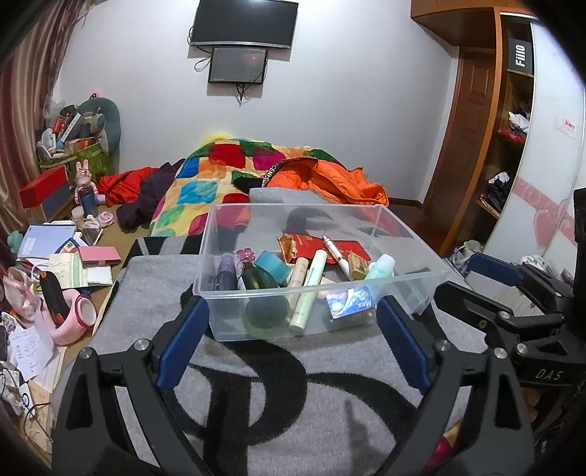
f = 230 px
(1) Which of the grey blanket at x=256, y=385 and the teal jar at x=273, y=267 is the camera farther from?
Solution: the teal jar
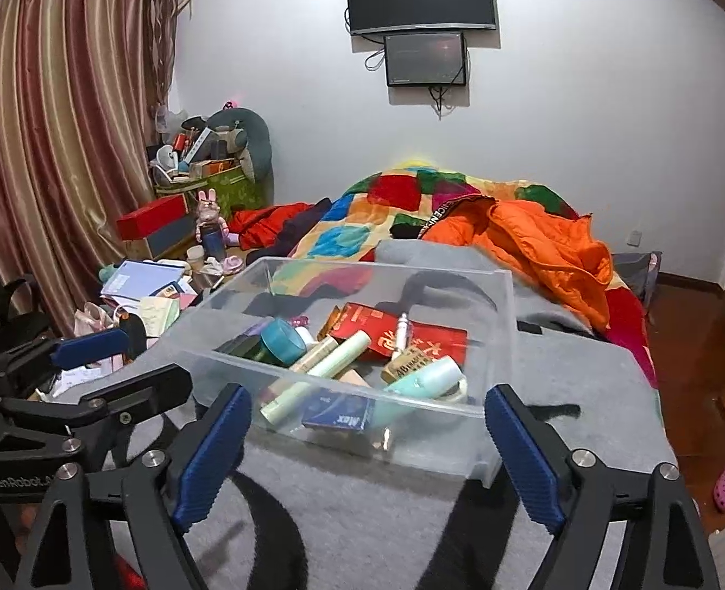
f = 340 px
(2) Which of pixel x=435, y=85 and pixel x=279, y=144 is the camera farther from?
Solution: pixel x=279, y=144
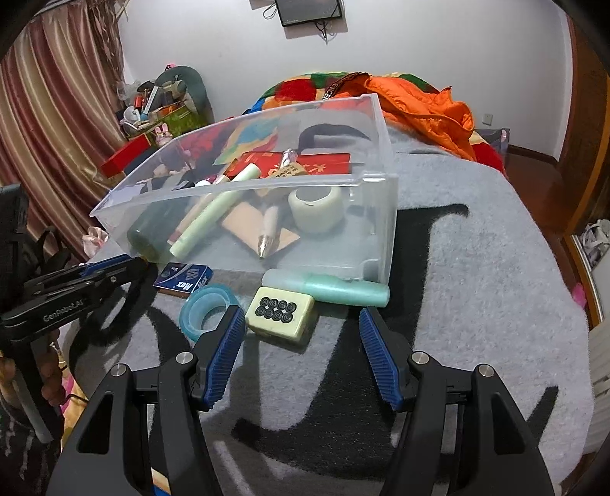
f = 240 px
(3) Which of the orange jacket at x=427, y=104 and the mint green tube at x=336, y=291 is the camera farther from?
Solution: the orange jacket
